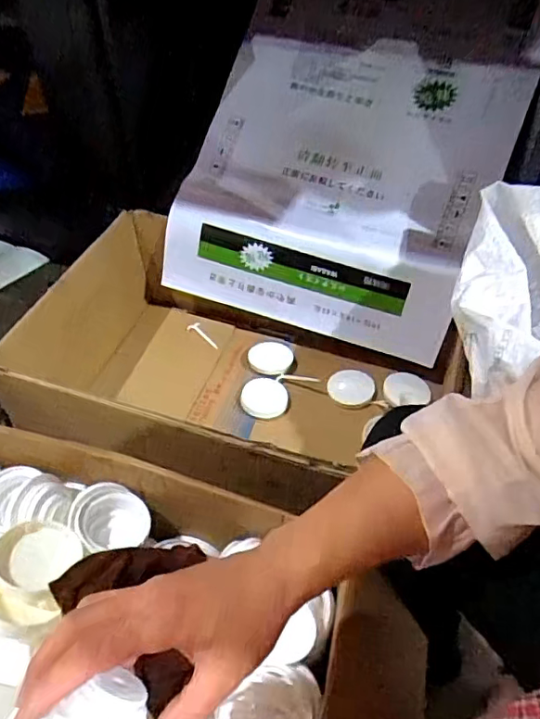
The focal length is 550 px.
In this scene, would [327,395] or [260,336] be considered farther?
[260,336]

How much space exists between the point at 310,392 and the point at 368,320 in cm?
18.4

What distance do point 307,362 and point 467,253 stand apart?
1.382 ft

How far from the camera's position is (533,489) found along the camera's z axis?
1.211 feet

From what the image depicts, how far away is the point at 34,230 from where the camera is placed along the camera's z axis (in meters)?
1.375

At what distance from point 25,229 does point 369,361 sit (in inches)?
35.92

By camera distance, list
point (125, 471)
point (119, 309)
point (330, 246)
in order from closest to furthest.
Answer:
1. point (125, 471)
2. point (330, 246)
3. point (119, 309)

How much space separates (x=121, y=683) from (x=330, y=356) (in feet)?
2.983

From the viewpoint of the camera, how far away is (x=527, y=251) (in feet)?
2.752

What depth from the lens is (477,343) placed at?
733 millimetres

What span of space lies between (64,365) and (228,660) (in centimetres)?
98.6

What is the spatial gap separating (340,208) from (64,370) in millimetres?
666

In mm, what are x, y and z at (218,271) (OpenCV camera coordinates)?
(-105, -180, 1124)

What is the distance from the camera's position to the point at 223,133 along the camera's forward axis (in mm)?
1177

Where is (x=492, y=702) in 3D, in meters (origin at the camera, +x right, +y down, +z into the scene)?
(0.295, 0.457, 0.735)

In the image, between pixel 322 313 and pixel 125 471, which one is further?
pixel 322 313

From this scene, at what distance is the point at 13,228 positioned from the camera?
138.4 cm

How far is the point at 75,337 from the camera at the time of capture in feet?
3.846

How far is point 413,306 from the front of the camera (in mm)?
1045

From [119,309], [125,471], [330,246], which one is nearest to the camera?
[125,471]

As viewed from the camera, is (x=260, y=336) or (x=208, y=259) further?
(x=260, y=336)

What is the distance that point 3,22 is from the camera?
3.339 feet

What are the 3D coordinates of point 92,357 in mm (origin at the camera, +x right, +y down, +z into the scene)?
(-386, -5, 1200)
